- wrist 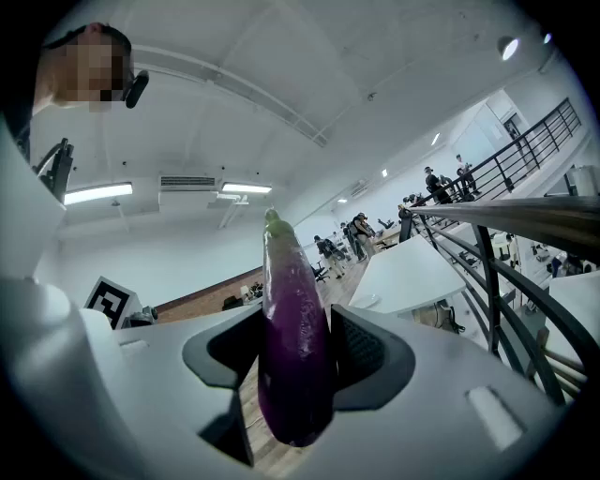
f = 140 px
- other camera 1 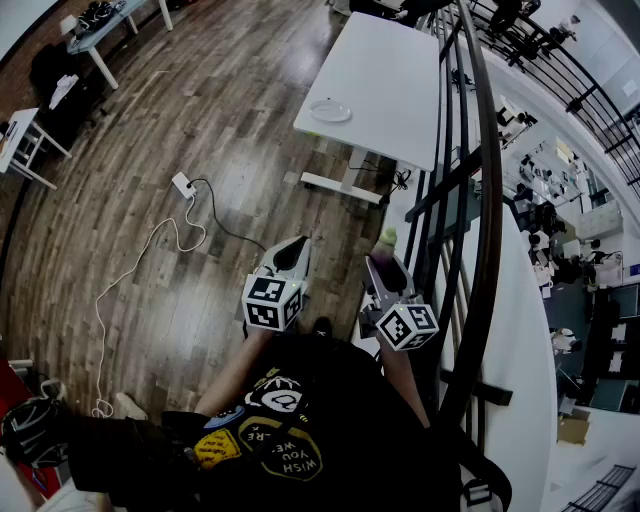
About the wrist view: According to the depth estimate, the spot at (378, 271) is 3.5 feet from the camera.
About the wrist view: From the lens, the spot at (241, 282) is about 11.3 feet away.
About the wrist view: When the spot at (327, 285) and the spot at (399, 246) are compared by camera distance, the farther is the spot at (327, 285).
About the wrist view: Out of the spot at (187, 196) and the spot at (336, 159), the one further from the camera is the spot at (336, 159).
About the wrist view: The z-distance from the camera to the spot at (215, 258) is 10.5 feet.
